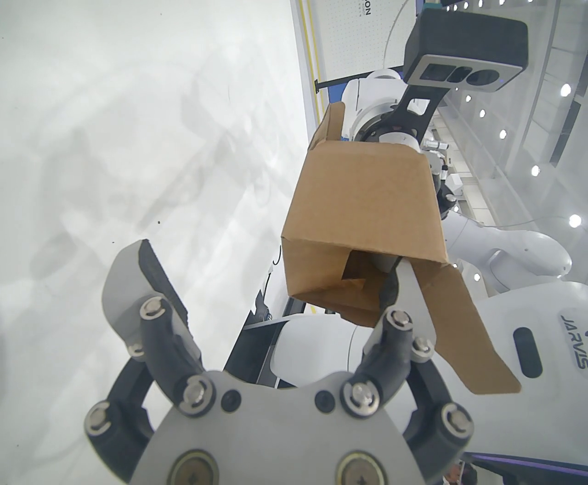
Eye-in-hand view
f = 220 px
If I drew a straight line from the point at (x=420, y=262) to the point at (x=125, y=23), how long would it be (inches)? 11 in
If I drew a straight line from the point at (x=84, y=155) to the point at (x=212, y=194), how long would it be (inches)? 6 in
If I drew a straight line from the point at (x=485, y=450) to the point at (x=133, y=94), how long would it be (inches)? 22 in
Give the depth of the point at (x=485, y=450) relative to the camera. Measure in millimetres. 250 mm
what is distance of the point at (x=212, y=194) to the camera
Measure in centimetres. 28 cm
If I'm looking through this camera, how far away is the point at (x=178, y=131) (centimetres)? 22 cm
